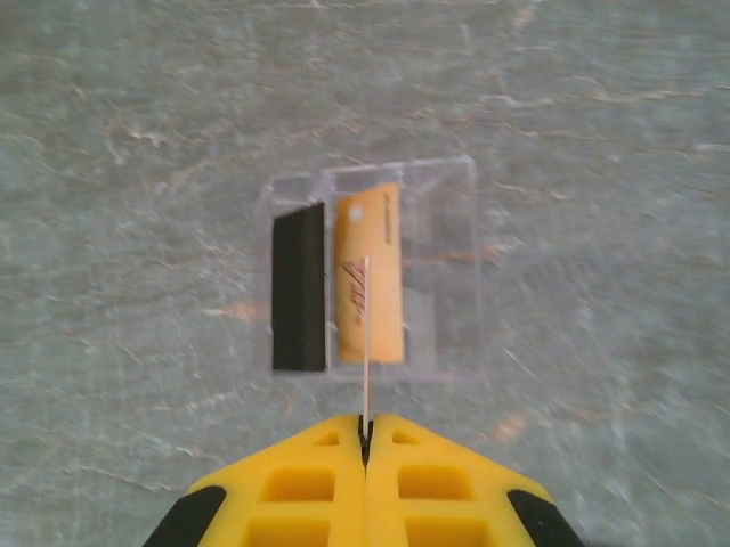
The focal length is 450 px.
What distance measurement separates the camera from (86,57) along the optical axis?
290mm

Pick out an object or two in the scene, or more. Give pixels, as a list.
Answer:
- card (365, 393)
- clear stand (439, 218)

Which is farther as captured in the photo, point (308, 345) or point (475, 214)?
point (475, 214)

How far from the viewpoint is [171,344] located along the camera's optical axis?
0.855 feet

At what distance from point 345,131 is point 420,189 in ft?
0.20

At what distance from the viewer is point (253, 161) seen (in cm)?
27.7

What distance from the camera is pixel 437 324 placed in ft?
0.85

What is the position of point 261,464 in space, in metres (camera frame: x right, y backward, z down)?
(-0.015, -0.071, 0.030)

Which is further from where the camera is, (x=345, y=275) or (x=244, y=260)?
(x=244, y=260)

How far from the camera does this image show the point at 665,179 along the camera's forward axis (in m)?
0.27

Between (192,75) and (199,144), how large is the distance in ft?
0.16

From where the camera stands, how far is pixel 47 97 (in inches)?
11.27

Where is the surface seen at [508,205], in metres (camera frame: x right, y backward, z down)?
(0.090, -0.271, -0.042)

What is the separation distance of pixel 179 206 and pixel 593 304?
0.834 feet

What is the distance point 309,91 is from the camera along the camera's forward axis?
28.4 centimetres

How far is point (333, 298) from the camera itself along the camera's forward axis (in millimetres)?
219

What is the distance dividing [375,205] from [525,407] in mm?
142
